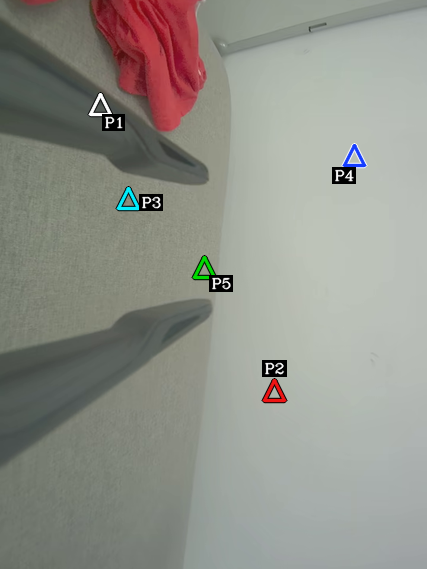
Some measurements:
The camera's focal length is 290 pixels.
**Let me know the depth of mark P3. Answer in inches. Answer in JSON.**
{"result_in": 11.0}

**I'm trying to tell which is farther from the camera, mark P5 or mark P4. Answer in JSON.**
{"result": "mark P4"}

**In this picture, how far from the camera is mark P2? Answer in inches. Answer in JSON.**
{"result_in": 24.0}

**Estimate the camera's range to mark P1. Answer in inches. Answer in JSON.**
{"result_in": 2.5}

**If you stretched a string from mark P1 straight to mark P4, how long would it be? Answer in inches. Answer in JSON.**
{"result_in": 23.3}

